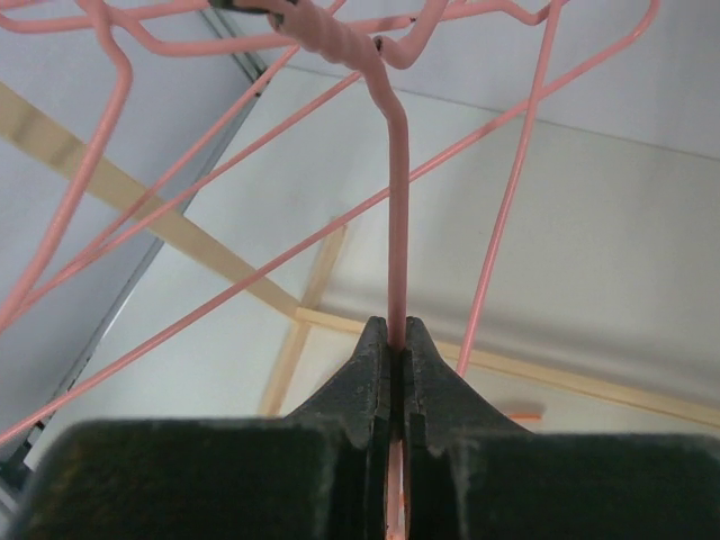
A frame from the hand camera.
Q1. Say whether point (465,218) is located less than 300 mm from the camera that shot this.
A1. Nope

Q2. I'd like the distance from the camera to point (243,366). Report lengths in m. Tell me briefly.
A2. The z-distance from the camera to point (243,366) is 0.637 m.

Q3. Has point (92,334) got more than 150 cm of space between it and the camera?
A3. Nope

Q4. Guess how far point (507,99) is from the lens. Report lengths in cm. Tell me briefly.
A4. Point (507,99) appears at a camera distance of 61.2 cm.

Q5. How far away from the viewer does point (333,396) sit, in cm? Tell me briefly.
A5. Point (333,396) is at a depth of 8.7 cm.

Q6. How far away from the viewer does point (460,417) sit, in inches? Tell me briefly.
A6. From the lens, point (460,417) is about 2.9 in away.

